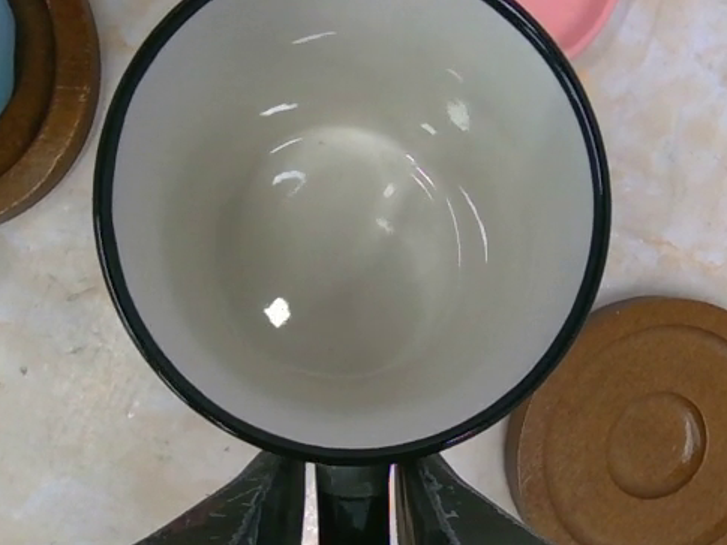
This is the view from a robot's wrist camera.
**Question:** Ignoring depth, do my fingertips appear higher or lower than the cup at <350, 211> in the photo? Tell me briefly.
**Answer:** The fingertips are lower in the photo.

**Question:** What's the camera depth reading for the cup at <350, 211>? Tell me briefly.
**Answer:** In camera coordinates, the cup at <350, 211> has a depth of 5.5 inches.

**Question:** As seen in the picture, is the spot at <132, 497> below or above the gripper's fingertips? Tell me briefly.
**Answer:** In the picture, the spot at <132, 497> is below the gripper's fingertips.

